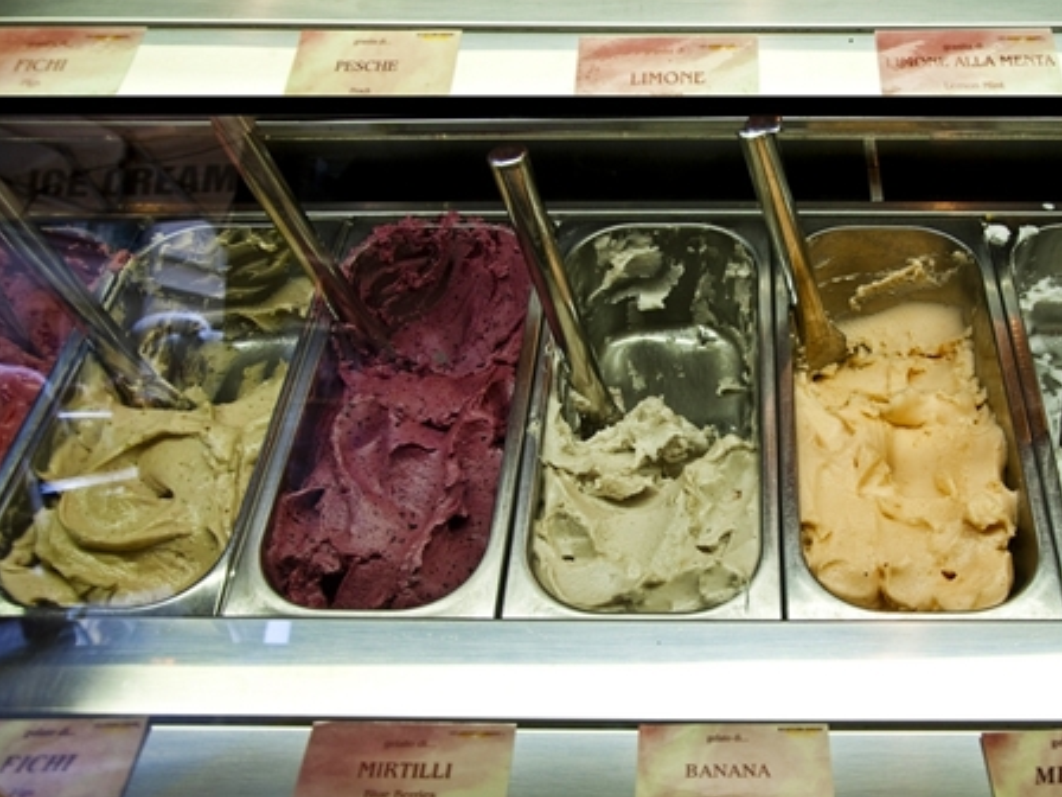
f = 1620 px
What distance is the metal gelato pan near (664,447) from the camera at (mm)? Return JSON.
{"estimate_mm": 1111}
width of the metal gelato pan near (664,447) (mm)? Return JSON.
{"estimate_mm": 166}
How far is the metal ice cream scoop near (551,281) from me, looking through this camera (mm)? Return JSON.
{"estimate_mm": 1041}
